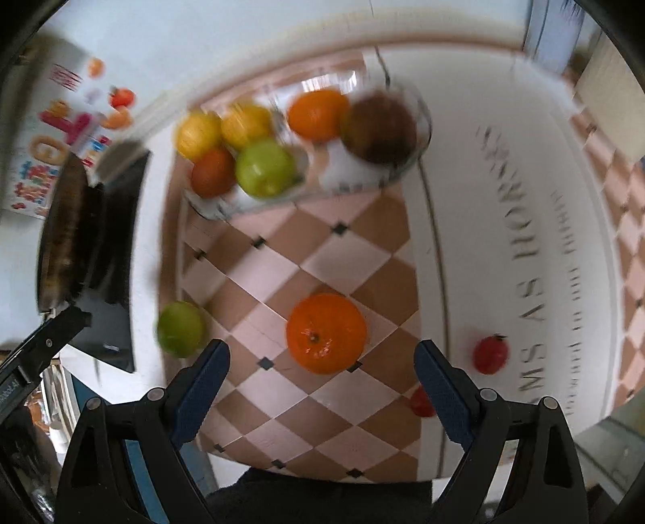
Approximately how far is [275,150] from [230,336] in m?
0.188

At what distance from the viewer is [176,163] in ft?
1.027

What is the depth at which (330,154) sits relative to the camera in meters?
0.227

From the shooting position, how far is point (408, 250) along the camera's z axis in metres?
0.203

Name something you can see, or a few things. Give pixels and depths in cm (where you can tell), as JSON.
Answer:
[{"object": "glass bowl", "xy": [421, 137]}, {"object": "loose orange", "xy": [327, 332], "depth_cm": 16.8}, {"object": "black pan", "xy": [65, 234]}, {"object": "loose green apple", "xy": [179, 328], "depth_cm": 21.9}]

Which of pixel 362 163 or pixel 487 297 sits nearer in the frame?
pixel 487 297

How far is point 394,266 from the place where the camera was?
0.205m

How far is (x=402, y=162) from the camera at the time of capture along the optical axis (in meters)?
0.185

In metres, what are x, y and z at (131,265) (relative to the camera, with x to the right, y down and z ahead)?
(-0.311, -0.013, 0.322)

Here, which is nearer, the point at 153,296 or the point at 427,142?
the point at 427,142

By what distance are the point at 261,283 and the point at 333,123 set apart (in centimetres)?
16.7

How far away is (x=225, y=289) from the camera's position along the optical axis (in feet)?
0.830

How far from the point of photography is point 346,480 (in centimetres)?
19.0

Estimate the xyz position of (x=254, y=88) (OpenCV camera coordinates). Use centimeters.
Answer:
(-9.9, -27.5, 28.6)

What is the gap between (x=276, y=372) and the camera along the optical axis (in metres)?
0.225

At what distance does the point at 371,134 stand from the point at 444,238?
10.5 cm

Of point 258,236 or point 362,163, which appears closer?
point 362,163
